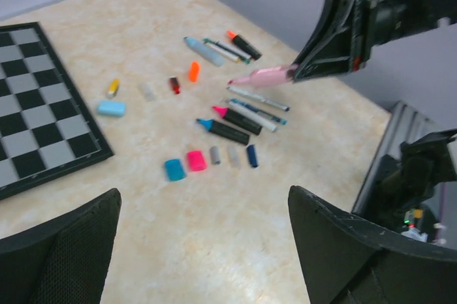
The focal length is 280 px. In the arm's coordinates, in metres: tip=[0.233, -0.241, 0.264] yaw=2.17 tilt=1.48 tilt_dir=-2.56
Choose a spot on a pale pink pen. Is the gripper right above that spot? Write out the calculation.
Pale pink pen: pixel (266, 77)
Where the gripper would land: (165, 284)
Gap right in the image: about 0.115 m
Gap up in the image: about 0.262 m
Image right, in the arm's axes = (cos(yaw), sin(yaw)) = (cos(2.17), sin(2.17)) = (-0.564, 0.826)
Image up, in the arm's axes = (-sin(yaw), cos(yaw)) = (-0.826, -0.564)
Move = gap right * image right + gap up * image up = 0.115 * (-0.564, 0.826) + 0.262 * (-0.826, -0.564) = (-0.281, -0.053) m
New position = tip + move = (0.233, -0.241) + (-0.281, -0.053) = (-0.048, -0.294) m
Distance to move = sqrt((-0.281)^2 + (-0.053)^2) = 0.286 m
Lined up (within 0.02 m)? 0.286 >= 0.02, so no
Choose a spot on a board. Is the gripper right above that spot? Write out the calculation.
Board: pixel (14, 135)
Where the gripper would land: (165, 284)
Gap right in the image: about -0.224 m
Gap up in the image: about 0.174 m
Image right, in the arm's axes = (cos(yaw), sin(yaw)) = (cos(2.17), sin(2.17)) = (-0.564, 0.826)
Image up, in the arm's axes = (-sin(yaw), cos(yaw)) = (-0.826, -0.564)
Move = gap right * image right + gap up * image up = -0.224 * (-0.564, 0.826) + 0.174 * (-0.826, -0.564) = (-0.017, -0.283) m
New position = tip + move = (0.233, -0.241) + (-0.017, -0.283) = (0.216, -0.524) m
Distance to move = sqrt((-0.017)^2 + (-0.283)^2) = 0.284 m
Lined up (within 0.02 m)? 0.284 >= 0.02, so no
